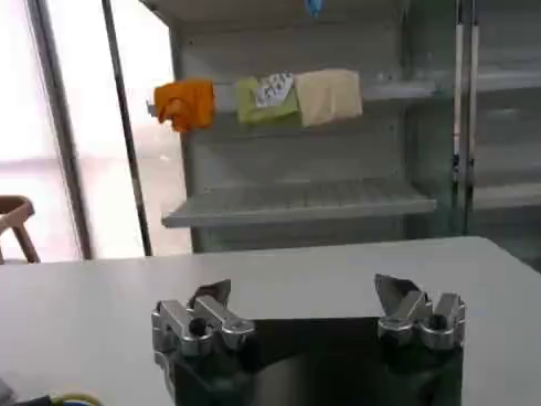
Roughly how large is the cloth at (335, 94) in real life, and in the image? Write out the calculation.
Real size ≈ 18.5 cm
Edges: (299, 101), (359, 90)
Size in pixels = √((359 − 299)² + (101 − 90)²) = 61 px
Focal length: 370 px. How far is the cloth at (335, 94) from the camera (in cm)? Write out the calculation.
Depth = focal length × real size / size in pixels = 370 × 18.5 / 61 = 112.2 cm
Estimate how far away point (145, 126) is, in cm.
173.7
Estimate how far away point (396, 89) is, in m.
1.136
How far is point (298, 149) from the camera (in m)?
1.527
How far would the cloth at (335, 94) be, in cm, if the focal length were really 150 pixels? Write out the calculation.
Depth = focal length × real size / size in pixels = 150 × 18.5 / 61 = 45.5 cm
